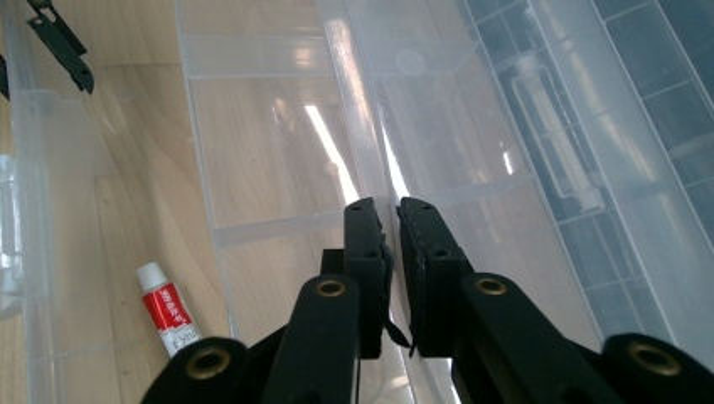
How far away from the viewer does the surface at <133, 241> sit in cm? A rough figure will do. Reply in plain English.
The depth is 26 centimeters.
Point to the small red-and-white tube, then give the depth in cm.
<167, 317>, 23 centimeters
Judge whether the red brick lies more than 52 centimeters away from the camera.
I don't see a red brick.
